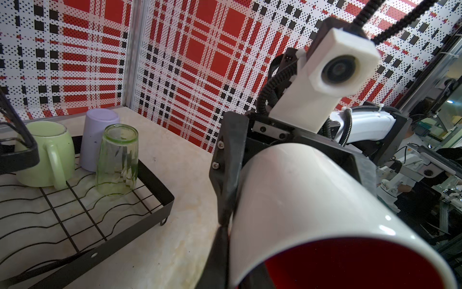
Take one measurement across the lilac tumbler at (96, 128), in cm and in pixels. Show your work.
Actual size: about 14.7 cm
Edge pixels: (79, 164), (107, 109)
Size in pixels = sqrt((107 - 79)^2 + (164 - 109)^2) = 62 px
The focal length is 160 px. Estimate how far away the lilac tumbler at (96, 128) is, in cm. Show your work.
Depth = focal length * actual size / size in pixels = 160 * 14.7 / 62 = 37.9 cm
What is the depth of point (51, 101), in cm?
53.2
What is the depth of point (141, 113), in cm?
81.5
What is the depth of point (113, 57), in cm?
64.5
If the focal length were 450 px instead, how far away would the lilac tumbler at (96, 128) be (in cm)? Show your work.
Depth = focal length * actual size / size in pixels = 450 * 14.7 / 62 = 106.7 cm
